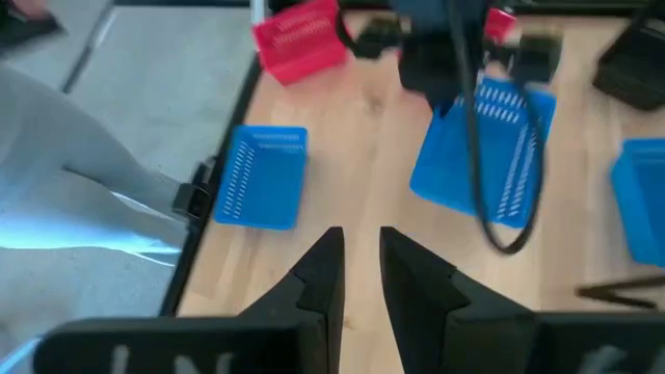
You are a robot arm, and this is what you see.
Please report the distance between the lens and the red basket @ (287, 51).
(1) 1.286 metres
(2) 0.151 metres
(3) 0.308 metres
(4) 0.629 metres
4
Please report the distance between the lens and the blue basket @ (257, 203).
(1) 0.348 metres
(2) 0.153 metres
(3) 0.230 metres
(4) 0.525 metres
4
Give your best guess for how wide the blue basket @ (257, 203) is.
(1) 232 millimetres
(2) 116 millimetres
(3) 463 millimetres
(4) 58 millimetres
2
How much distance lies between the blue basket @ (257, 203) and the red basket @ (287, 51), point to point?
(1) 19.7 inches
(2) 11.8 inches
2
